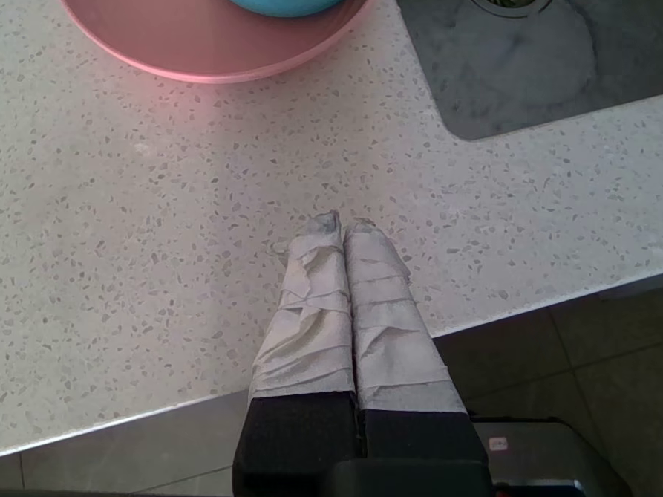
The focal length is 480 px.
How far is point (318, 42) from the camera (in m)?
0.274
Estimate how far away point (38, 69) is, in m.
0.296
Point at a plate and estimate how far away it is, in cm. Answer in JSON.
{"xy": [185, 42], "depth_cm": 29.1}
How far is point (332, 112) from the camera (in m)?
0.283
